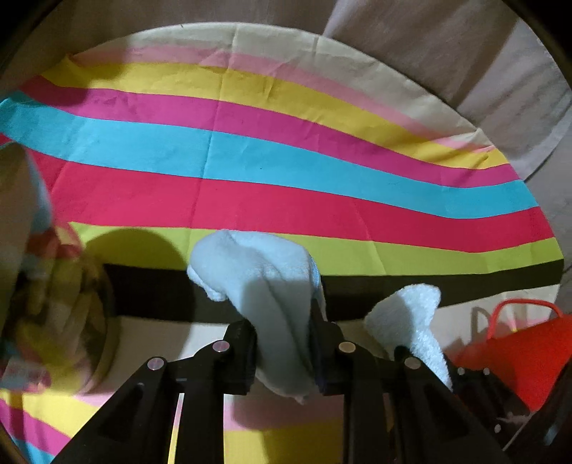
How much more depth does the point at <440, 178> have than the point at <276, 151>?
6.3 cm
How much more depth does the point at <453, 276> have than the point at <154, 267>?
7.7 cm
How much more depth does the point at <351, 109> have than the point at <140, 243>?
8.2 cm
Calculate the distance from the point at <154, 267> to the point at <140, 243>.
2.9 cm
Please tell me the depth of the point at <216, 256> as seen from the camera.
12.3 cm
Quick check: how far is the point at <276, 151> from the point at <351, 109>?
12.7 cm
